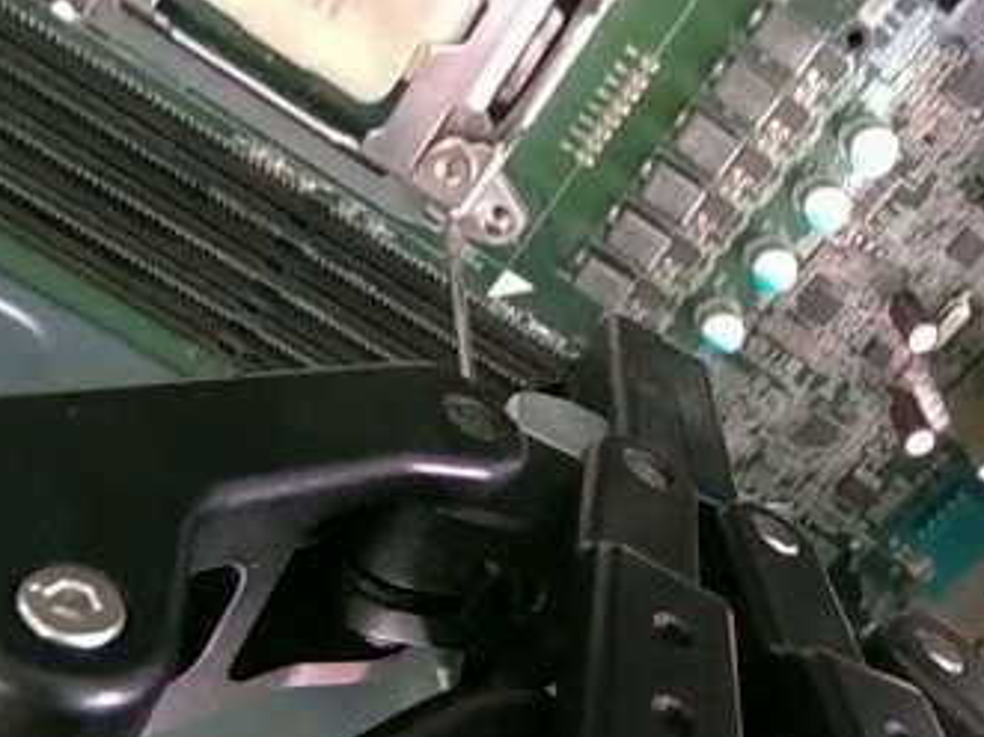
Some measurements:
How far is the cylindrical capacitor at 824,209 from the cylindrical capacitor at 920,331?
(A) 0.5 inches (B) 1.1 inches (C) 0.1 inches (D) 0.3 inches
B
